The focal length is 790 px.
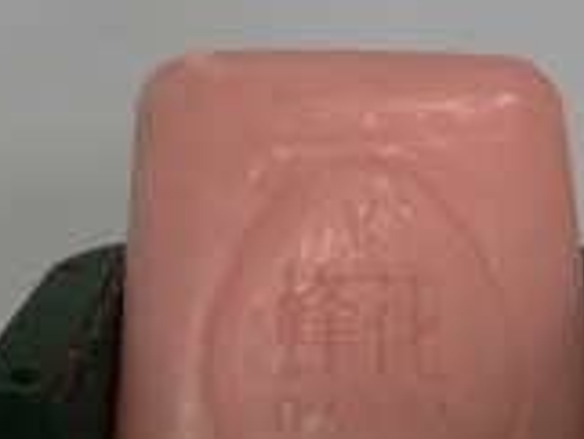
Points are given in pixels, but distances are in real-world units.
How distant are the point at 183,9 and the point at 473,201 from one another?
0.15 m

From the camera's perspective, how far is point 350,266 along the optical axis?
81 mm

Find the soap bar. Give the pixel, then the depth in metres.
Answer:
(360,368), 0.078 metres

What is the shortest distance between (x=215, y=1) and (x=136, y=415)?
0.16m

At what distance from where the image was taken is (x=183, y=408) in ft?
0.25

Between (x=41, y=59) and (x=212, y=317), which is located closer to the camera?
(x=212, y=317)

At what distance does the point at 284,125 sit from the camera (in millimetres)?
86

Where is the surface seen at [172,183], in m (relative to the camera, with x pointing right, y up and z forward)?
(-0.013, 0.004, 0.084)

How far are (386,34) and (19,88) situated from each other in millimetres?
96

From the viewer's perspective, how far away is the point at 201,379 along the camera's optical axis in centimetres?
7.7

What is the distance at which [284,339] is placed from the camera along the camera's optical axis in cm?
7.8

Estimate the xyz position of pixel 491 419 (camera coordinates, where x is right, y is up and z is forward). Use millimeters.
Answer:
(20, -20, 78)

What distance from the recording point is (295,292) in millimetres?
80

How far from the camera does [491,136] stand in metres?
0.09

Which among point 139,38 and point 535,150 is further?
point 139,38

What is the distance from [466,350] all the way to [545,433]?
1.1 cm

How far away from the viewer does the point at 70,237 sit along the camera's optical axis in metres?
0.18
